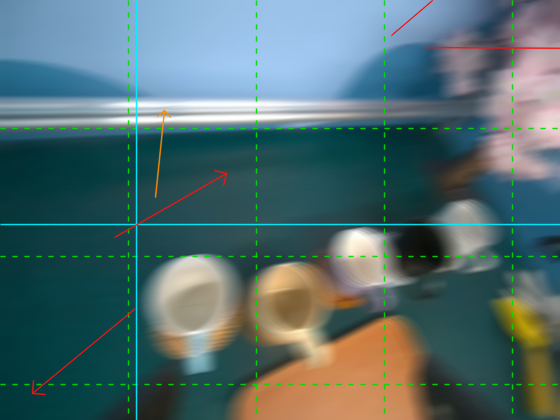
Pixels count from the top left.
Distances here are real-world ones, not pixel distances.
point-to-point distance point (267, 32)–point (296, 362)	48 cm
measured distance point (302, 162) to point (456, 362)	45 cm
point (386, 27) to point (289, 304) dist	50 cm
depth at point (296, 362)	34 cm
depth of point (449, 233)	41 cm
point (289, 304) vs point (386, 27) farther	point (386, 27)
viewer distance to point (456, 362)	38 cm
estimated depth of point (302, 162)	50 cm
